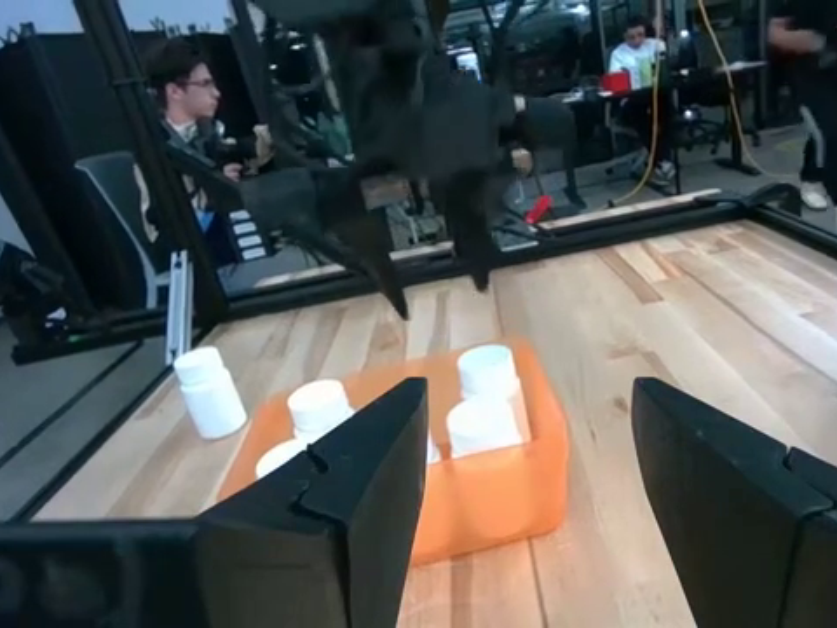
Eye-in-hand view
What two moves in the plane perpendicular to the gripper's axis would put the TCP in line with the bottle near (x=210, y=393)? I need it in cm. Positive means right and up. (-24.1, -17.0)
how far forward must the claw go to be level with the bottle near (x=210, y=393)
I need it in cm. 31.7
